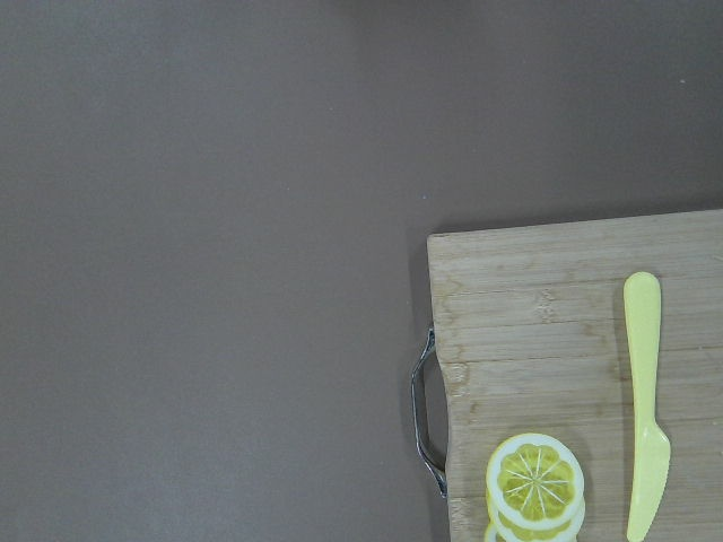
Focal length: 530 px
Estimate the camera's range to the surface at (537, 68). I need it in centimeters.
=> Its depth is about 35.0 centimeters.
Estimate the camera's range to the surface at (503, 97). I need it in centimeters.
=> Its depth is about 35.3 centimeters.
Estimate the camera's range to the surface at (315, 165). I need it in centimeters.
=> Its depth is about 36.6 centimeters.
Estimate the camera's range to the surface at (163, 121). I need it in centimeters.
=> Its depth is about 37.5 centimeters.
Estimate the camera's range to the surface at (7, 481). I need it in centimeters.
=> Its depth is about 39.6 centimeters.
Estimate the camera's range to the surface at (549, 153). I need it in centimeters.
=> Its depth is about 35.1 centimeters.
